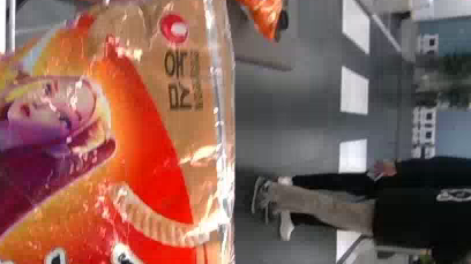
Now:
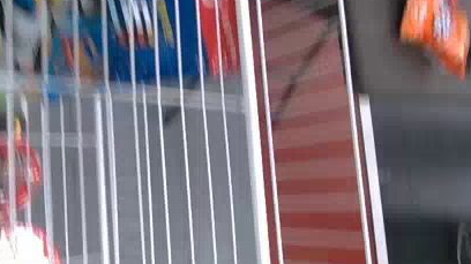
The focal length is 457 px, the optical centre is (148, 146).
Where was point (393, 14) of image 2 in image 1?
out of view
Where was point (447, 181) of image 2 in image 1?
[253, 138]
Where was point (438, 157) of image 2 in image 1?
[249, 116]
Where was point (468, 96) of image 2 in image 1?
[274, 60]
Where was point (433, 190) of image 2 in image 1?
[241, 145]
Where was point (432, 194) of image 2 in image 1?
[240, 148]
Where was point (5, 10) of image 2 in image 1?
out of view
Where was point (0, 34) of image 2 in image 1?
out of view
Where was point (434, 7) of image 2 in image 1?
out of view
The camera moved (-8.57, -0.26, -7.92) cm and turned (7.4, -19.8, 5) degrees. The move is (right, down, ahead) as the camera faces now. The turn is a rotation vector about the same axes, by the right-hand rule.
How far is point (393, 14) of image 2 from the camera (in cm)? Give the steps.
Same point in image 1: out of view, so can't triangulate
Depth by eye ≈ 98.2 cm
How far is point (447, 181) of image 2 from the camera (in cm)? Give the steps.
Same point in image 1: (253, 138)
Lens distortion: small
Without the rotation = (253, 138) rotated by (-7.4, 19.8, -5) degrees = (444, 183)
Shift in x = 444 − 447 = -3 px, too small to triangulate
Depth by eye ≈ 284.6 cm
